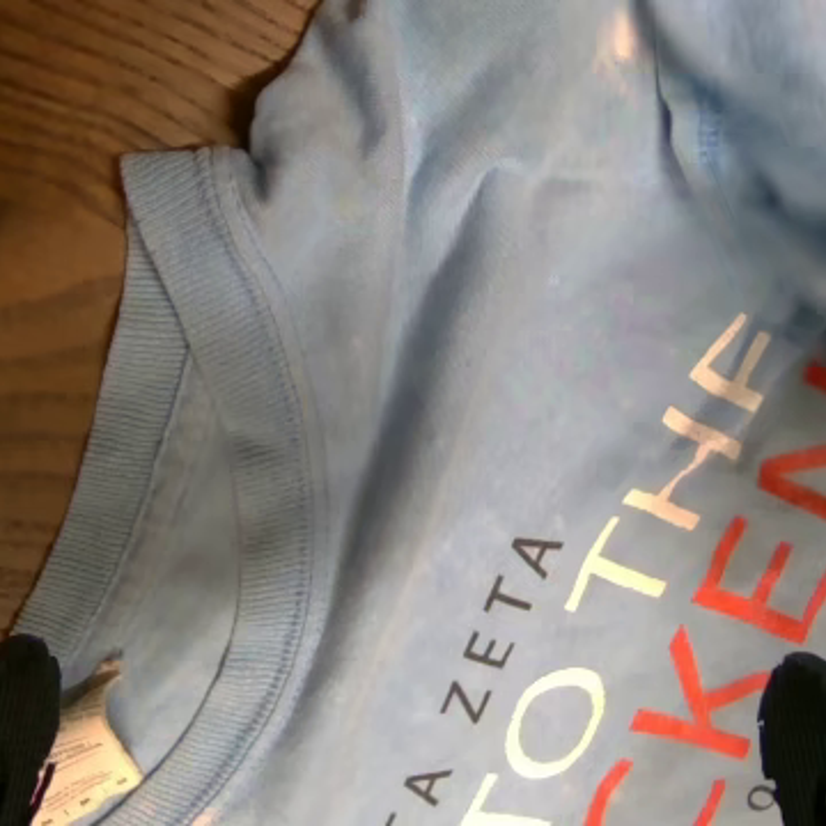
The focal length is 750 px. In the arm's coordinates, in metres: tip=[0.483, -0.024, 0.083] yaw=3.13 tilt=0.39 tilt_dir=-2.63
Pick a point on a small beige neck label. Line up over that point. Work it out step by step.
Small beige neck label: at (99, 772)
Going straight down, the gripper lands at: (287, 464)
Offset right in the image ~ -0.048 m
Offset up in the image ~ -0.072 m
Image right, in the arm's axes = (cos(yaw), sin(yaw)) = (cos(3.13), sin(3.13)) = (-1.000, 0.012)
Image up, in the arm's axes = (-sin(yaw), cos(yaw)) = (-0.012, -1.000)
Move = offset right * image right + offset up * image up = -0.048 * (-1.000, 0.012) + (-0.072) * (-0.012, -1.000) = (0.049, 0.071) m
Target = tip + move = (0.483, -0.024) + (0.049, 0.071) = (0.532, 0.047) m
Distance to move = sqrt(0.049**2 + 0.071**2) = 0.086 m
Lined up already (within 0.02 m)? 0.086 >= 0.02, so no
